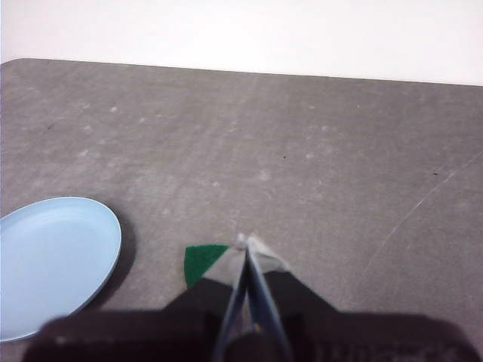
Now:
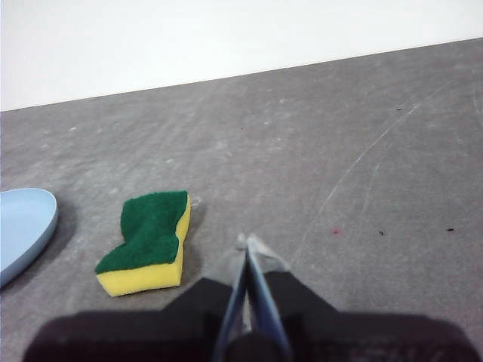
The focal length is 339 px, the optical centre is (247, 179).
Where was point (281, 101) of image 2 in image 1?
[323, 128]
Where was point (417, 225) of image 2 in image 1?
hidden
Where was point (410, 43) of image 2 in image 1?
[457, 78]
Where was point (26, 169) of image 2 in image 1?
[73, 157]
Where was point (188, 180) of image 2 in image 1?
[235, 216]
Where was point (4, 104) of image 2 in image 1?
[34, 52]
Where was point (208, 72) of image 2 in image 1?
[250, 64]
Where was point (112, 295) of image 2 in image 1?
hidden
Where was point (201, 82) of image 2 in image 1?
[242, 73]
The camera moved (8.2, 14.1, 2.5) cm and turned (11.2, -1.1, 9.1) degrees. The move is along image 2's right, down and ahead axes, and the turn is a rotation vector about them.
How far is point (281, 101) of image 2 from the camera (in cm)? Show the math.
Match in image 1: (323, 128)
Lens distortion: small
With the camera's turn undone = (323, 128) rotated by (-11.2, 1.1, -9.1) degrees = (325, 183)
Parallax in y = 183 - 101 = 82 px
Pixels from centre = 183 - 179 = 4 px
Depth = (focal length * move down - pixels from centre * move ahead) / parallax = (339 * 14.1 - 4 * 2.5) / 82 = (4779.9 - 10) / 82 = 4769.9 / 82 = 58.2 cm
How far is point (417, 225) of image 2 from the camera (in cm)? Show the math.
Match in image 1: hidden, so can't triangulate
Depth by eye ~ 28.7 cm
